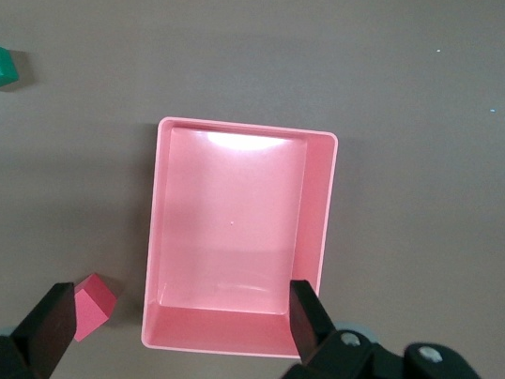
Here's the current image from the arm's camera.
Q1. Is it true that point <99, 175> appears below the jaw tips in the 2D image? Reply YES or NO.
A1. NO.

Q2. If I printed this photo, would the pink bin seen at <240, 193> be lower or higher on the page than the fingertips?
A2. Higher.

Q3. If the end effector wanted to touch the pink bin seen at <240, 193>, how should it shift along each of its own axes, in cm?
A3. 6.9 right, 5.0 down, 41.5 forward

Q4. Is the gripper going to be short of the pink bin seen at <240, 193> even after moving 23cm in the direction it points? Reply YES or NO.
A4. YES.

